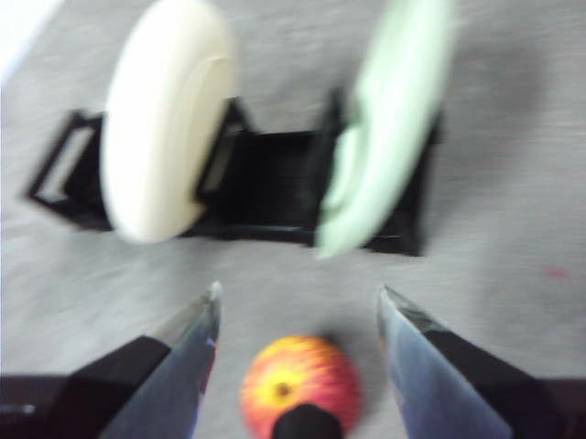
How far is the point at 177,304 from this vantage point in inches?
15.06

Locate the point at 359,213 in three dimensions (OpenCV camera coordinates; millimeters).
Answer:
(31, -2, 213)

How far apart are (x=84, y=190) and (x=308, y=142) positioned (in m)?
0.245

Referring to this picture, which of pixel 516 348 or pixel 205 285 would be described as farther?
pixel 205 285

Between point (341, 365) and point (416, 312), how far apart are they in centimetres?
16.0

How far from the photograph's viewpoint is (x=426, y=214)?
0.330 meters

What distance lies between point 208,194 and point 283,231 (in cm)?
7.3

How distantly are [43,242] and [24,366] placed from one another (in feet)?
0.503

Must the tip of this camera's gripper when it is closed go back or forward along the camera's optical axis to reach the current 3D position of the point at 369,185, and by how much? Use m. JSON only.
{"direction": "forward", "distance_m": 0.068}

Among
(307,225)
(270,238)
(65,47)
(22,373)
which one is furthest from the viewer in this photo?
(65,47)

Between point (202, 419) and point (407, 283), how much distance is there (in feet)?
0.633

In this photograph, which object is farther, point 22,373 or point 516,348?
point 22,373

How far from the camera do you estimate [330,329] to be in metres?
0.319

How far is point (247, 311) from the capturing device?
0.354 meters

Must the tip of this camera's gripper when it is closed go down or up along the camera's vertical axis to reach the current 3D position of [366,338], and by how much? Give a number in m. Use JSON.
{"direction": "down", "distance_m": 0.063}

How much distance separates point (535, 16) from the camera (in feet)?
1.228

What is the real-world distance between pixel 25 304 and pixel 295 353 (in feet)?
1.221

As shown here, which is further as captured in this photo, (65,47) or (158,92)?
(65,47)

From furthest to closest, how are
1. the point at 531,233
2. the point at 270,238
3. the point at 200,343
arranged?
the point at 270,238 > the point at 531,233 > the point at 200,343

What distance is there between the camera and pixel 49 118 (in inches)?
25.59

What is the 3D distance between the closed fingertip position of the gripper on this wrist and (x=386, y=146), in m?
0.094

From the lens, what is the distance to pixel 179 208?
1.062ft

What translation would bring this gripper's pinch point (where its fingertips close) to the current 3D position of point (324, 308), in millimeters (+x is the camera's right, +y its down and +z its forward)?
(19, 46, 195)

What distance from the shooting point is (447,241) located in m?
0.313

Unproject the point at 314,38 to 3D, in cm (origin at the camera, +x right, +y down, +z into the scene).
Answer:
(1.7, -21.1, 48.6)

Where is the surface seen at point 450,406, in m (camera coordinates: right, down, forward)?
(0.031, 0.038, 0.084)

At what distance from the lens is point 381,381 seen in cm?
28.8
